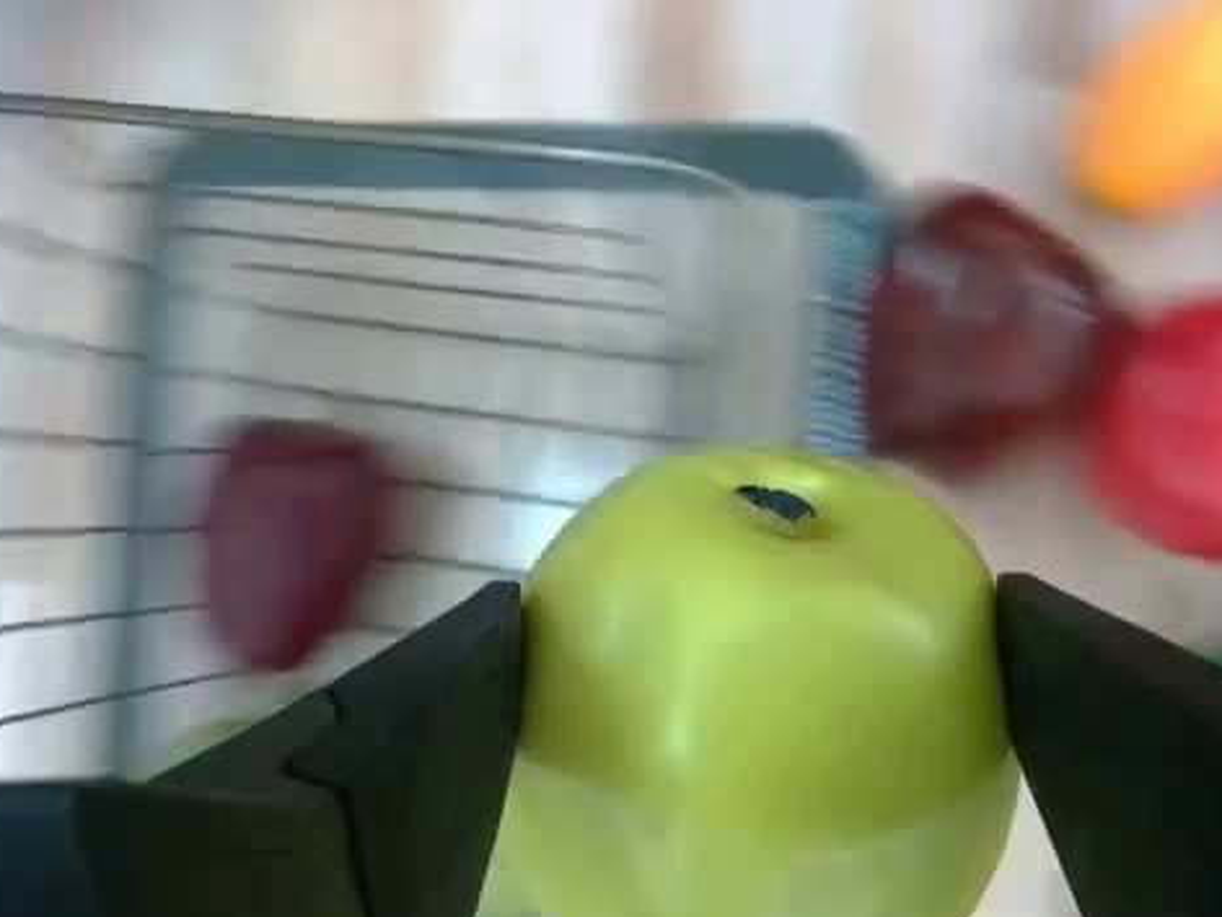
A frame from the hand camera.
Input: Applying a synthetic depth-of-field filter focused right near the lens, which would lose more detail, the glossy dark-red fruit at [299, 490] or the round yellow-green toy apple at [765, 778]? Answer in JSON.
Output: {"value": "the glossy dark-red fruit"}
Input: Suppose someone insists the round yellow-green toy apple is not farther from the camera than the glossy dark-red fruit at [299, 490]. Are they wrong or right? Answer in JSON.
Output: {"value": "right"}
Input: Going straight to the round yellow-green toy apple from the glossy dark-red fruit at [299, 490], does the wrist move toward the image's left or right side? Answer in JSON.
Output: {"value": "right"}
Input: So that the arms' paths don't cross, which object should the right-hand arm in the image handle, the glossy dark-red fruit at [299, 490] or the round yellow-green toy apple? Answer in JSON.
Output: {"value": "the round yellow-green toy apple"}
